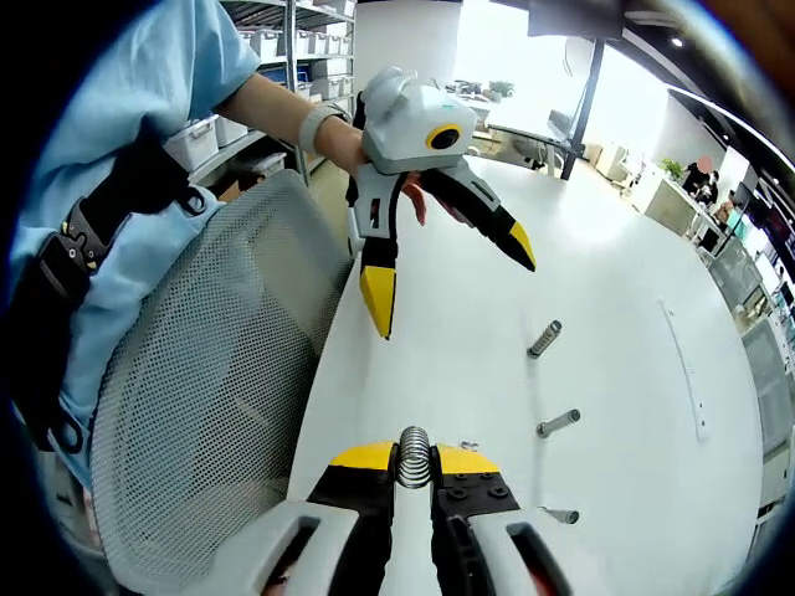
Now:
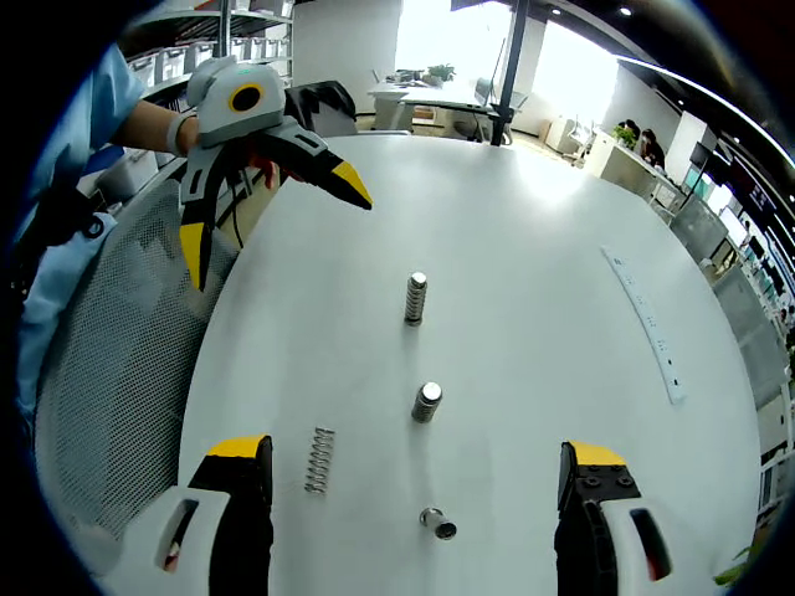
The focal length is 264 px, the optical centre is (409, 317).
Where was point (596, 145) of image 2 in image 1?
[645, 177]
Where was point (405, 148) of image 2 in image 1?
[492, 174]
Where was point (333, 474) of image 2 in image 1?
hidden
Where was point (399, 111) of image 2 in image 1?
hidden
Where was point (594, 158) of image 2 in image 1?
[642, 189]
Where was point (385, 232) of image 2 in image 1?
[498, 266]
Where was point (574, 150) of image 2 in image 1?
[623, 178]
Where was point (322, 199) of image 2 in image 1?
[430, 219]
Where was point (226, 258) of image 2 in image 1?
[339, 263]
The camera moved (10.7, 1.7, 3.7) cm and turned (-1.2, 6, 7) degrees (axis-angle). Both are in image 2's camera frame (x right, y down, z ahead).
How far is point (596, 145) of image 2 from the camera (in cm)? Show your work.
Match in image 1: (645, 177)
Lens distortion: too large to triangulate
Estimated depth ~ 228.8 cm
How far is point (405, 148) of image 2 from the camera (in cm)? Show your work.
Match in image 1: (492, 174)
Lens distortion: too large to triangulate
Estimated depth ~ 51.7 cm
